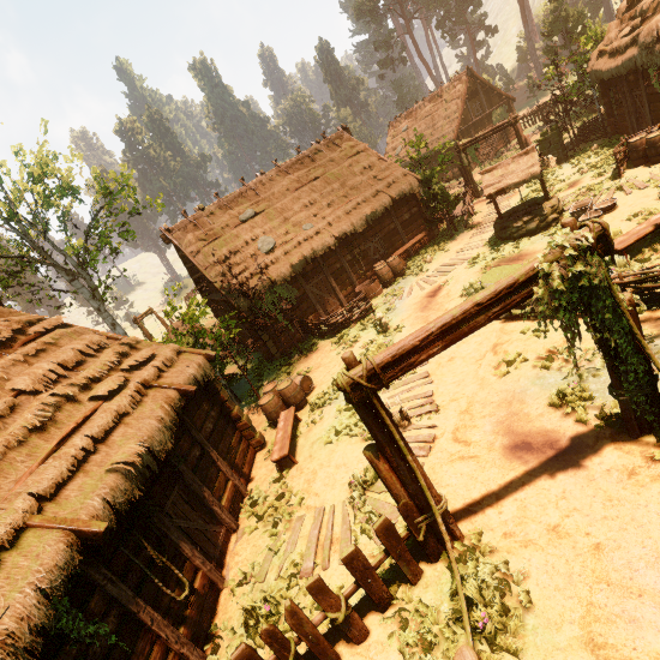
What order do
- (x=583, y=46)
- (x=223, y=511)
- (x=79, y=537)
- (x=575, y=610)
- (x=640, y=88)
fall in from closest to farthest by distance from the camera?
(x=575, y=610), (x=79, y=537), (x=223, y=511), (x=640, y=88), (x=583, y=46)

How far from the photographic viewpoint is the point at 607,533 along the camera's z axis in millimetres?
5183

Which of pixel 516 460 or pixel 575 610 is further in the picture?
pixel 516 460

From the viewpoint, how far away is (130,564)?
6.44m

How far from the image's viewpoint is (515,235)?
1541cm

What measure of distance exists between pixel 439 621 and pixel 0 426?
8039mm

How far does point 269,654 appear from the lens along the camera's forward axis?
6114 millimetres

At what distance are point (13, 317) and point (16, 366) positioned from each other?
2.53 meters

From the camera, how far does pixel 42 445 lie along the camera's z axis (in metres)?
6.86

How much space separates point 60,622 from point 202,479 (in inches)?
161

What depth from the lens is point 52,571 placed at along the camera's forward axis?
16.3 ft

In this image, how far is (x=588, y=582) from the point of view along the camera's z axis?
189 inches

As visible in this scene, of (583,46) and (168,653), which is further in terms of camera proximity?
(583,46)

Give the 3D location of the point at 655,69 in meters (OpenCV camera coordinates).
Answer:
(13.84, -11.06, 16.55)

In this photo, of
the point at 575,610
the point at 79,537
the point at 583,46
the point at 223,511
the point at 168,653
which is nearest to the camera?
the point at 575,610

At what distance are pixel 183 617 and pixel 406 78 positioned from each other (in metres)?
86.9

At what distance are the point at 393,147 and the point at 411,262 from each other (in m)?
30.3

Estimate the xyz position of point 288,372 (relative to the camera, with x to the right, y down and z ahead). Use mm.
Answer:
(-1766, 1850, 16498)

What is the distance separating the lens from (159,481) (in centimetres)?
790

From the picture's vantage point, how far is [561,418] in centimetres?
718

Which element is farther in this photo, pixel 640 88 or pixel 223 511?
pixel 640 88

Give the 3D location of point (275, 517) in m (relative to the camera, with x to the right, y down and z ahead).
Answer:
(-1.26, 4.36, 8.76)

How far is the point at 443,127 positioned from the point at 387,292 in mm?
26883
